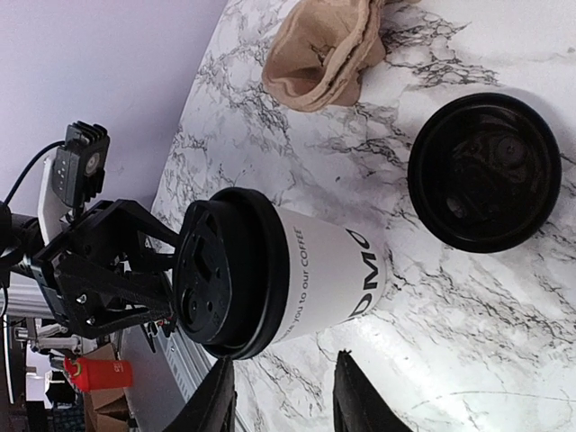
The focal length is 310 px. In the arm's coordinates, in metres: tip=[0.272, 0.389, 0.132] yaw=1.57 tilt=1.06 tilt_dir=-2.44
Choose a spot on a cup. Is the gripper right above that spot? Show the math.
Cup: pixel (266, 274)
Spot straight below the gripper: (429, 329)
Offset right in the picture ~ -0.022 m
Offset up in the picture ~ 0.034 m
Picture right, in the arm's axes = (cos(yaw), sin(yaw)) = (cos(1.57), sin(1.57)) = (0.001, 1.000)
Picture up, in the arm's axes = (-sin(yaw), cos(yaw)) = (-1.000, 0.001)
Move = offset right * picture right + offset up * picture up = -0.022 * (0.001, 1.000) + 0.034 * (-1.000, 0.001) = (-0.034, -0.022) m
New position = tip + move = (0.272, 0.389) + (-0.034, -0.022) = (0.238, 0.367) m
Distance to move = sqrt((-0.034)**2 + (-0.022)**2) = 0.040 m
Lined up (within 0.02 m)? 0.040 >= 0.02, so no
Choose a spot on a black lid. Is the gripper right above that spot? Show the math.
Black lid: pixel (484, 168)
Spot straight below the gripper: (429, 329)
Offset right in the picture ~ 0.050 m
Offset up in the picture ~ 0.090 m
Picture right, in the arm's axes = (cos(yaw), sin(yaw)) = (cos(1.57), sin(1.57)) = (0.001, 1.000)
Picture up, in the arm's axes = (-sin(yaw), cos(yaw)) = (-1.000, 0.001)
Move = offset right * picture right + offset up * picture up = 0.050 * (0.001, 1.000) + 0.090 * (-1.000, 0.001) = (-0.090, 0.050) m
New position = tip + move = (0.272, 0.389) + (-0.090, 0.050) = (0.182, 0.439) m
Distance to move = sqrt((-0.090)**2 + 0.050**2) = 0.103 m
Lined up (within 0.02 m)? 0.103 >= 0.02, so no
